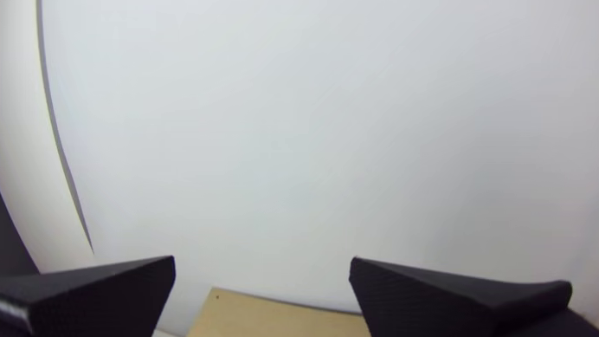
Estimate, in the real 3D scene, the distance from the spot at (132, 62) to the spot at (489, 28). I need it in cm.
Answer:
60.3
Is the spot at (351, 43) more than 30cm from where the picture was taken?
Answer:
yep
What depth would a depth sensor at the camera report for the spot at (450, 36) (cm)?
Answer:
37.2
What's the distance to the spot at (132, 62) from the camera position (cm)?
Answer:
46.0
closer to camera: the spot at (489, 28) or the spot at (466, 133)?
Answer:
spot at (489, 28)
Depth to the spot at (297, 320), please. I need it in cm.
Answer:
59.8
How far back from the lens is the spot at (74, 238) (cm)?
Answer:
72.5
